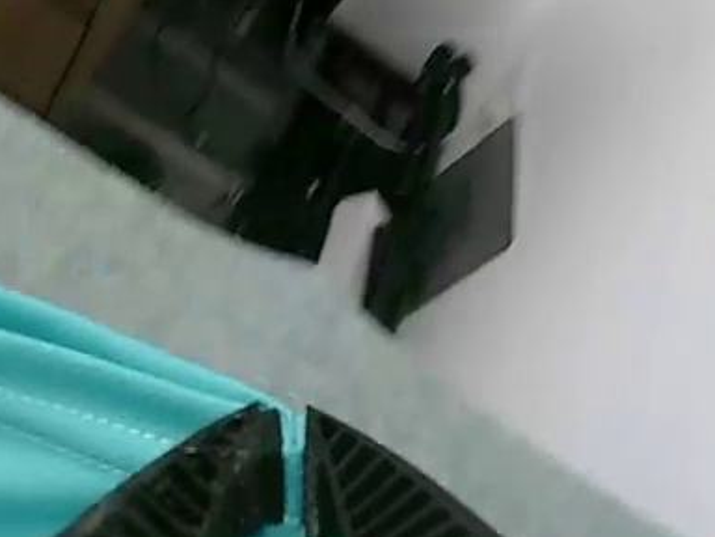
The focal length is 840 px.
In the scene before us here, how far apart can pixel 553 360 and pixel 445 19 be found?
63.1 cm

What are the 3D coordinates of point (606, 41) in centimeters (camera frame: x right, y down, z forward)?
(25.0, -22.8, 86.4)

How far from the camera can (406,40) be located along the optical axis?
1.23m

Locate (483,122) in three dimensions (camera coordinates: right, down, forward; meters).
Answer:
(0.149, -0.173, 1.009)

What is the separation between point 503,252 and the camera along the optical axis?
841 mm

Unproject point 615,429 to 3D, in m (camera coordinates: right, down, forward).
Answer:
(0.188, 0.118, 0.621)

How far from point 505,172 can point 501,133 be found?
2.46 inches

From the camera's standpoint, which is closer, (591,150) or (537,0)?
(591,150)

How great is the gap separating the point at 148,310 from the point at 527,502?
0.638ft

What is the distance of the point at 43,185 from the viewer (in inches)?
14.05

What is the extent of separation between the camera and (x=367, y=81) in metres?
1.20

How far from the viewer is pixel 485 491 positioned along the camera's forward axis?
1.263 ft

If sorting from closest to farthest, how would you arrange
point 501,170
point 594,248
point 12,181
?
1. point 12,181
2. point 594,248
3. point 501,170

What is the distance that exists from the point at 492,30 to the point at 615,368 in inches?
22.80

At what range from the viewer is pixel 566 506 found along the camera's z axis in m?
0.40

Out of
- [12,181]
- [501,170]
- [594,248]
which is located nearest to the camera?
[12,181]

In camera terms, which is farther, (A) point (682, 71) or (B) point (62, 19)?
(B) point (62, 19)

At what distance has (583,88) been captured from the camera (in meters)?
0.86

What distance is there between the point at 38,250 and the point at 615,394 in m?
0.45

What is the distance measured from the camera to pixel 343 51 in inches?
47.70

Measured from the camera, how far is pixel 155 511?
100 millimetres

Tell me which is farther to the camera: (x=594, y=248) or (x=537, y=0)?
(x=537, y=0)

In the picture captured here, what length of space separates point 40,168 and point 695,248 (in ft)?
1.57
